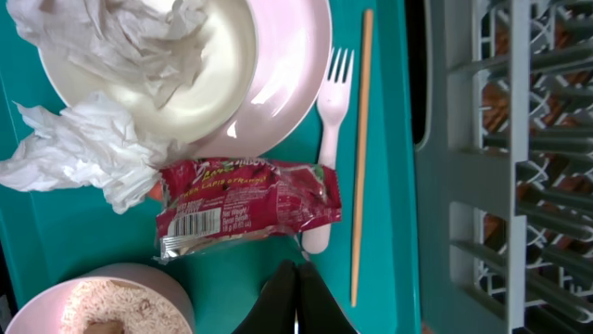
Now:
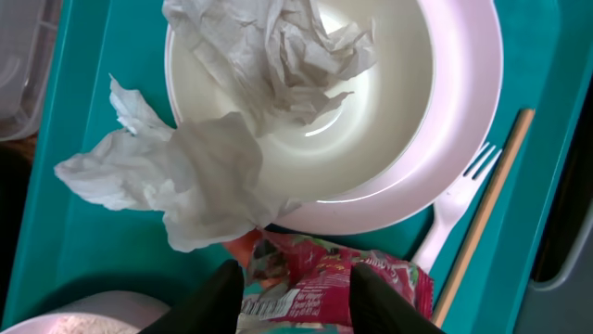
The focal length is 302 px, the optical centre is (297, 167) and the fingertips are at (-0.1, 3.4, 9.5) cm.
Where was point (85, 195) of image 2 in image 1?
[18, 186]
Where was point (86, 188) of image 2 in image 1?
[14, 181]
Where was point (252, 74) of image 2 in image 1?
[116, 60]
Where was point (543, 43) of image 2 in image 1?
out of view
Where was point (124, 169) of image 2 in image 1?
[35, 158]
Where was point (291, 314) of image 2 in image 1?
[225, 230]
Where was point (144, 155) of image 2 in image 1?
[49, 145]
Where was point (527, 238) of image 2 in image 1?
[401, 114]
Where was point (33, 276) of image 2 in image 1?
[29, 276]
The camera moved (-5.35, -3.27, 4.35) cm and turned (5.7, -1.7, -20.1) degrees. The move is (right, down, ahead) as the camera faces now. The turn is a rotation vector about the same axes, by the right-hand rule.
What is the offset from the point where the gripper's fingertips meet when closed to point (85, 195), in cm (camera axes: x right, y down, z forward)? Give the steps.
Same point in image 1: (18, 186)
Lens distortion: small
Corrected for the turn = (18, 186) rotated by (-5.7, 1.7, 20.1) degrees = (40, 122)
Parallax in y = 122 − 195 = -73 px
Pixels from centre = 122 − 167 = -45 px
Depth = (focal length × move down − pixels from centre × move ahead) ÷ parallax = (302 × (-3.27) − (-45) × 4.35) ÷ (-73) = (-987.54 − (-195.75)) ÷ (-73) = -791.79 ÷ (-73) = 10.8 cm
Right of the camera = (x − centre x) × depth ÷ focal length = (85 − 297) × 10.8 ÷ 302 = -7.6 cm
Down from the camera = (y − centre y) × depth ÷ focal length = (195 − 167) × 10.8 ÷ 302 = 1.0 cm
Offset = (right, down, depth) − fingertips = (-7.6, 1.0, 10.8) − (-0.1, 3.4, 9.5) = (-7.5, -2.4, 1.3) cm
Is that point where the fingertips would close? no
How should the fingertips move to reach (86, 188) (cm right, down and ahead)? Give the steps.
Same point in image 1: (14, 181)
Lens distortion: small
Corrected for the turn = (14, 181) rotated by (-5.7, 1.7, 20.1) degrees = (39, 116)
Parallax in y = 116 − 188 = -72 px
Pixels from centre = 116 − 167 = -51 px
Depth = (focal length × move down − pixels from centre × move ahead) ÷ parallax = (302 × (-3.27) − (-51) × 4.35) ÷ (-72) = (-987.54 − (-221.85)) ÷ (-72) = -765.69 ÷ (-72) = 10.6 cm
Right of the camera = (x − centre x) × depth ÷ focal length = (86 − 297) × 10.6 ÷ 302 = -7.4 cm
Down from the camera = (y − centre y) × depth ÷ focal length = (188 − 167) × 10.6 ÷ 302 = 0.7 cm
Offset = (right, down, depth) − fingertips = (-7.4, 0.7, 10.6) − (-0.1, 3.4, 9.5) = (-7.3, -2.7, 1.1) cm
Is that point where the fingertips would close? no
